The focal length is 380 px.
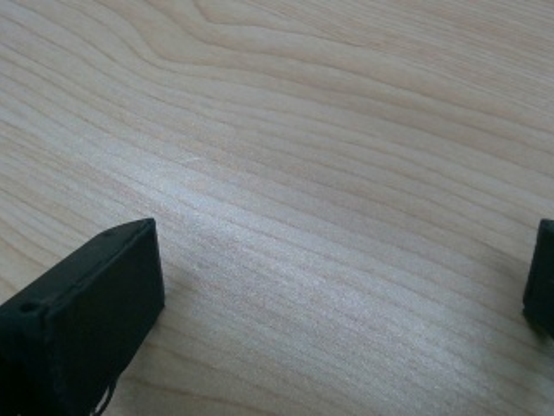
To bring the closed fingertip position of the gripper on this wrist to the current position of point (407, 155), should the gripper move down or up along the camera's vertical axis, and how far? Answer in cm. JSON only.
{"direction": "up", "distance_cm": 2.3}

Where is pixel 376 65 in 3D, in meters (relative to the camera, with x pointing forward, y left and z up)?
(0.131, -0.036, 0.051)

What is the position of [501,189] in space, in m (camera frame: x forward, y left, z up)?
(0.106, -0.066, 0.005)

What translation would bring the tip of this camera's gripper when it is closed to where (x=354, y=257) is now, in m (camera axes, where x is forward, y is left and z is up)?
(-0.010, -0.003, -0.007)

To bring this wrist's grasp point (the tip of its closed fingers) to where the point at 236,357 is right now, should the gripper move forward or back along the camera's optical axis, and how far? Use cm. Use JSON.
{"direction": "back", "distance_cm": 1.9}

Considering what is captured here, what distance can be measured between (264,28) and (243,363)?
0.386ft

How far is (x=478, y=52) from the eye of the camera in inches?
5.14

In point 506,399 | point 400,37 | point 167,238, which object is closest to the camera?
point 506,399

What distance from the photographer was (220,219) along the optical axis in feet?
0.360

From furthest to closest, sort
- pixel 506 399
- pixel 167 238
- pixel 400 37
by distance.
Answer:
pixel 400 37 > pixel 167 238 > pixel 506 399

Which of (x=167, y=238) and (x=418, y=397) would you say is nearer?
(x=418, y=397)

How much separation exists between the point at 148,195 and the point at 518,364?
0.109m

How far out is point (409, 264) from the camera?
9.9 centimetres

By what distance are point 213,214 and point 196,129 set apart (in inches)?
1.25

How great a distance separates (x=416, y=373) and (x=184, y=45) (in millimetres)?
132

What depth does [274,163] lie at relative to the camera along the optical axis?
0.382 ft

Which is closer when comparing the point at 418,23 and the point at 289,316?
the point at 289,316

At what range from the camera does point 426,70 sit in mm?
129

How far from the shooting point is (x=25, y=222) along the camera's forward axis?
0.374ft

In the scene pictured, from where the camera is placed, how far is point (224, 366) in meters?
0.091

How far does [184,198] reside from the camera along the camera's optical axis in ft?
0.372

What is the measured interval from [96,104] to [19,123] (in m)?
0.025

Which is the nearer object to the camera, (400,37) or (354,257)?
(354,257)

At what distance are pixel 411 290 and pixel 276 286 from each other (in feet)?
0.116

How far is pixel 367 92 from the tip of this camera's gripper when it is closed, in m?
0.050

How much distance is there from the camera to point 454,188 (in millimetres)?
107

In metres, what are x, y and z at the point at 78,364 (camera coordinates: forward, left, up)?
(0.062, 0.031, -0.025)
